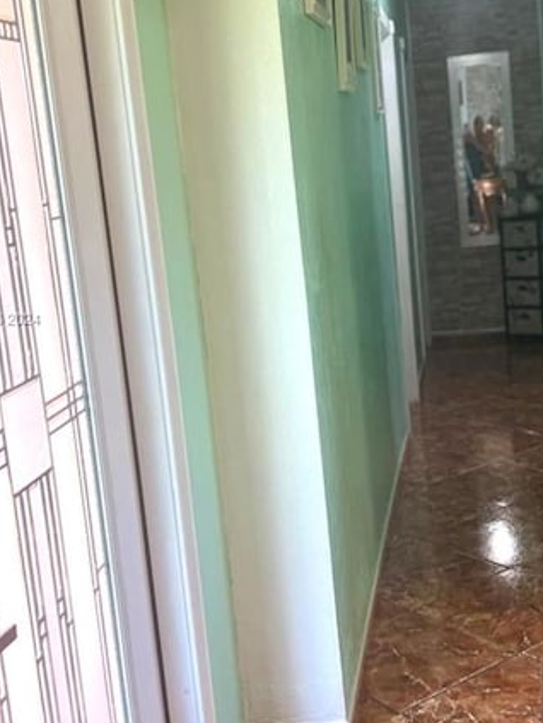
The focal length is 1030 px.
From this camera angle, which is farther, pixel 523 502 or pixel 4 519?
pixel 523 502

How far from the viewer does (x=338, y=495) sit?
2621 mm

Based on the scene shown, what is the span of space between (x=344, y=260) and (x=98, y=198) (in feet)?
3.76

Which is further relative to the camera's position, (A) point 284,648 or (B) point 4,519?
(A) point 284,648

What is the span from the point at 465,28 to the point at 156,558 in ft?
18.9

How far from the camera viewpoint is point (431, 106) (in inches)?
280

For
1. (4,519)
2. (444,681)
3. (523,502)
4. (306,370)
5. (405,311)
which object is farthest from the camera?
(405,311)

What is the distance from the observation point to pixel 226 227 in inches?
90.0

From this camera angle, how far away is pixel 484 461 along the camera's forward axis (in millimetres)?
4537

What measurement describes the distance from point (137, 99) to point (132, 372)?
52 centimetres

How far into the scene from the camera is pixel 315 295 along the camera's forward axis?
7.95ft

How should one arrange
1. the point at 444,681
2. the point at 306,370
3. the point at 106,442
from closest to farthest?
the point at 106,442
the point at 306,370
the point at 444,681

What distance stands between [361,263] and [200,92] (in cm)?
130

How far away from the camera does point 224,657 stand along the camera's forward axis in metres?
2.40

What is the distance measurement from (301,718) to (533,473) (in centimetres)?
209

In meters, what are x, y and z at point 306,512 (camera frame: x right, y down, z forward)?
(0.08, 0.35, 2.39)

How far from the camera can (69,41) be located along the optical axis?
1.86 metres

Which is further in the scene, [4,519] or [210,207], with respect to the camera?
[210,207]

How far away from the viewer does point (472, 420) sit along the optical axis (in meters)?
5.20

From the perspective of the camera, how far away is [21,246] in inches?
66.7

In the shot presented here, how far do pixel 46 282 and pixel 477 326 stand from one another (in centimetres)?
587

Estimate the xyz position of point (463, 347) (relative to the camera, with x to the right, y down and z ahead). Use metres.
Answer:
(1.33, -0.10, 7.02)

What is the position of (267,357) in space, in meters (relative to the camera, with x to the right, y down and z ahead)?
(-0.01, -0.01, 2.33)
